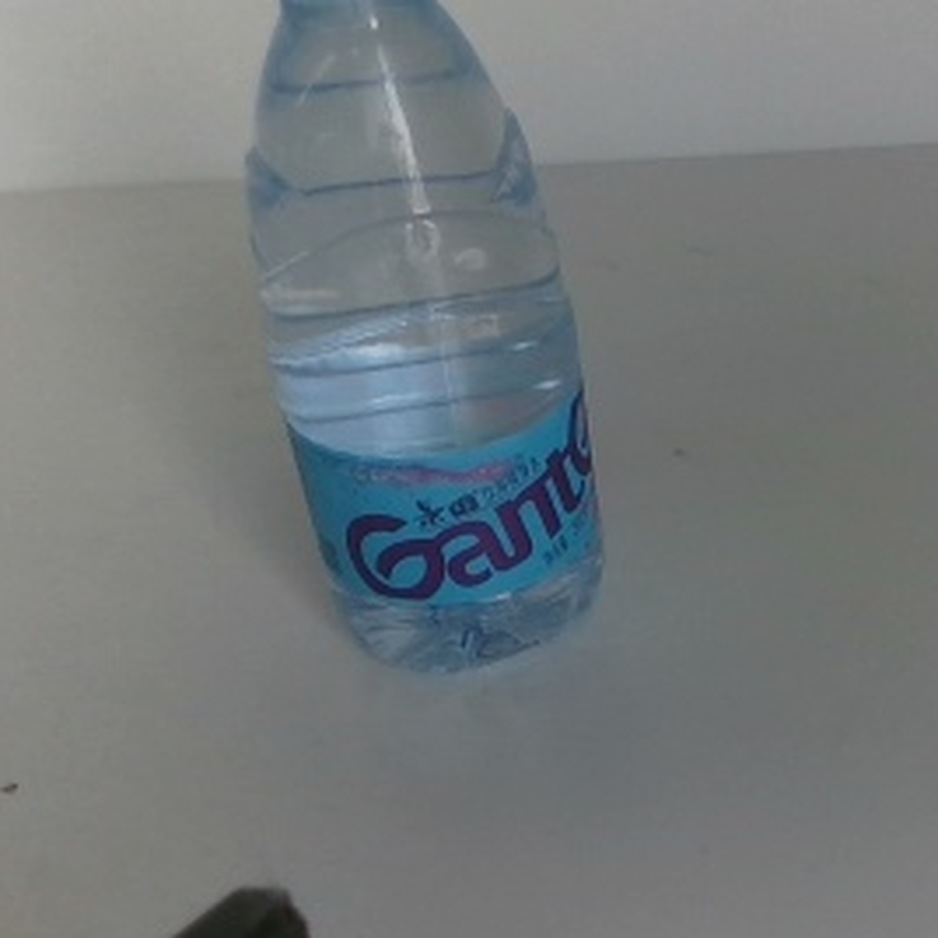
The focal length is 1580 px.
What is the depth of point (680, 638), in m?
0.373
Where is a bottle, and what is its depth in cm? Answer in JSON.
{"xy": [407, 253], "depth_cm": 31.5}
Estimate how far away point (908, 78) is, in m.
0.616
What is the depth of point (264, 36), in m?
0.605
